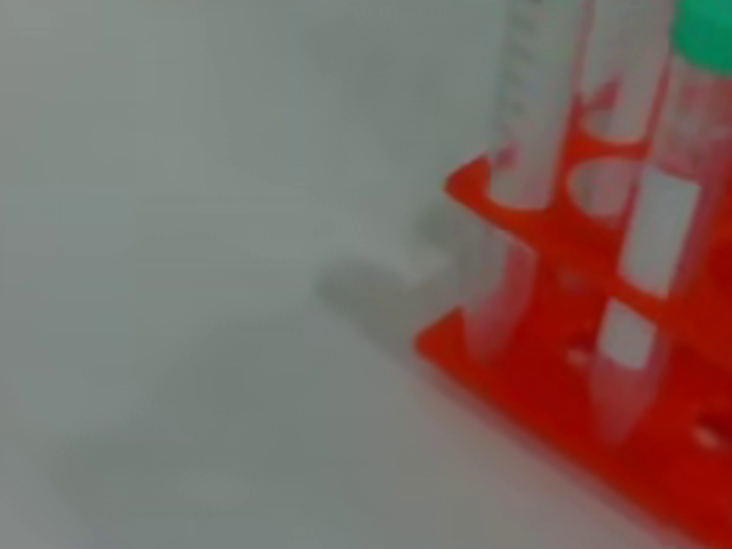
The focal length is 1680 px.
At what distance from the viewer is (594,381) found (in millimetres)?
355

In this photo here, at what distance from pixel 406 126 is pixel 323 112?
0.02 meters

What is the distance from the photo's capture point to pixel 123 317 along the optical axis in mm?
388

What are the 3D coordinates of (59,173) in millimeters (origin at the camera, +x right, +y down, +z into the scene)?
(-75, -25, 424)

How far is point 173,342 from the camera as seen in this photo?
1.257 ft

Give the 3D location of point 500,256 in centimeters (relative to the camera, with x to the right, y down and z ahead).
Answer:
(2.9, -0.4, 36.1)

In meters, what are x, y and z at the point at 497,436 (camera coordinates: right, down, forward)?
(0.029, 0.036, 0.372)

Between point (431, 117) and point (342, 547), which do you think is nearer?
point (342, 547)

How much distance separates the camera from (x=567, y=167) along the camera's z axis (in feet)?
1.16

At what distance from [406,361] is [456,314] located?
0.64 inches

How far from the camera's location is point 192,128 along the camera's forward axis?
0.44 m

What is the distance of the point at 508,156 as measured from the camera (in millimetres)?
342

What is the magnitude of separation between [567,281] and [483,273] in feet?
0.09

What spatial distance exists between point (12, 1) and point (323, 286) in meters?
0.14

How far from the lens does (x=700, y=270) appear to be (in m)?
0.33

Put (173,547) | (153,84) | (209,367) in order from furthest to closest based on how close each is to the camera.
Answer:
1. (153,84)
2. (209,367)
3. (173,547)

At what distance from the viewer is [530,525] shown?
13.92 inches

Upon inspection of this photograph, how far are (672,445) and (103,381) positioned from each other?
0.408 feet

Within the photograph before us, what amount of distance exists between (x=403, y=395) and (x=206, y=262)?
61 mm

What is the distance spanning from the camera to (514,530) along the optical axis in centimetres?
35.2

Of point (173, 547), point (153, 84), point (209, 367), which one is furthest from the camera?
point (153, 84)
